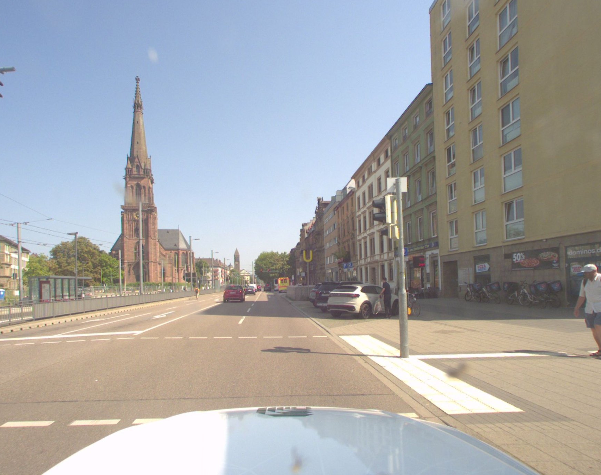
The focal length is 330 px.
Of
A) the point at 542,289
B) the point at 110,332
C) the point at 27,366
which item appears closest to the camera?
the point at 27,366

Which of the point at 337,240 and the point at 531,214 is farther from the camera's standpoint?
the point at 337,240

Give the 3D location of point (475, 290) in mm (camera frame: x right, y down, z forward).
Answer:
(10569, 3239, 20849)

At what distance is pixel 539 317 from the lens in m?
12.9

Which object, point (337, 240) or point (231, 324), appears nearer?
point (231, 324)

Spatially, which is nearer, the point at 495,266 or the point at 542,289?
the point at 542,289

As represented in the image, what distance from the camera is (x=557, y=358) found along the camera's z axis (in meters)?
6.45

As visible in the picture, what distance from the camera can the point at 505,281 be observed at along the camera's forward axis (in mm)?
19946

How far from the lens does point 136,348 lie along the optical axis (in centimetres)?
736

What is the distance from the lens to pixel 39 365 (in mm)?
5735

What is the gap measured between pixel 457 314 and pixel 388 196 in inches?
417

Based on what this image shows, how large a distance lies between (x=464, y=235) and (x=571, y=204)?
8.05 m

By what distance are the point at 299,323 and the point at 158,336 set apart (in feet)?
17.9

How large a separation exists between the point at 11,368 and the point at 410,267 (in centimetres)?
3193

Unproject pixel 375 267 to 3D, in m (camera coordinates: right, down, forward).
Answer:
(9.09, 3.82, 41.75)

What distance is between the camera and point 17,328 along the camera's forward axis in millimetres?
12460

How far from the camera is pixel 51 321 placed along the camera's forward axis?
14.9m

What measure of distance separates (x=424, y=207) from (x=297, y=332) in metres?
23.3

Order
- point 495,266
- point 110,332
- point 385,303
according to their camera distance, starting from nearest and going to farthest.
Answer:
1. point 110,332
2. point 385,303
3. point 495,266

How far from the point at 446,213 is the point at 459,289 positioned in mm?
5787

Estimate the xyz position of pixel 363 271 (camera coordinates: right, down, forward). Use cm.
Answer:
(874, 492, 4764)

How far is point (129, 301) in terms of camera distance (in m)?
24.9

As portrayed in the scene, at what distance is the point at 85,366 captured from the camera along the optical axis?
5.73 m
